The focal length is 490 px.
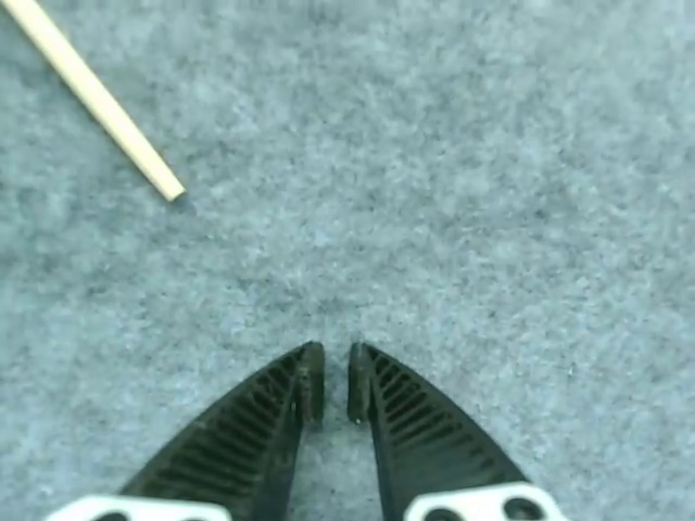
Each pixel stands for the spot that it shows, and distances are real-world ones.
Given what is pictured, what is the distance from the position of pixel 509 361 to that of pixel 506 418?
0.015m

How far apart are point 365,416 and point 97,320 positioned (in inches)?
2.52

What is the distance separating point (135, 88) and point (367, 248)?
63mm

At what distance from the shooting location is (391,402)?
0.324 ft

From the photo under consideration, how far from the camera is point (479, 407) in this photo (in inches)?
4.98

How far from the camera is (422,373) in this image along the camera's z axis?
4.82 inches

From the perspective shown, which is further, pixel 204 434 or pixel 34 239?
pixel 34 239

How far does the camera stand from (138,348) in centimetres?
11.4

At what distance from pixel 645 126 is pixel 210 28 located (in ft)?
0.350

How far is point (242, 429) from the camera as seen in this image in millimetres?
89

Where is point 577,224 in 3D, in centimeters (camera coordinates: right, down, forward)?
(5.5, -0.9, 12.4)

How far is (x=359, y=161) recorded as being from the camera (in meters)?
0.115

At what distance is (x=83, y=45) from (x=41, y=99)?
0.015 metres

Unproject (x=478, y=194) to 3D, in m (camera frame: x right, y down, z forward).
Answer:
(0.029, -0.016, 0.120)

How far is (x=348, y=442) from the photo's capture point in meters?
0.123

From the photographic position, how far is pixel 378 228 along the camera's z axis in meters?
0.118

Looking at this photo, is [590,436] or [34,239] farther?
[590,436]

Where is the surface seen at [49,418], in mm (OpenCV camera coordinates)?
(-71, 36, 113)

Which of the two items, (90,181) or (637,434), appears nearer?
(90,181)

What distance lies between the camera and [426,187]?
0.118 meters

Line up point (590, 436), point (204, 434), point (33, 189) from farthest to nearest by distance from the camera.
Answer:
point (590, 436) → point (33, 189) → point (204, 434)

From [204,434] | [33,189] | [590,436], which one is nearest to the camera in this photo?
[204,434]

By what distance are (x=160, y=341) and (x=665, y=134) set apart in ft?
0.439
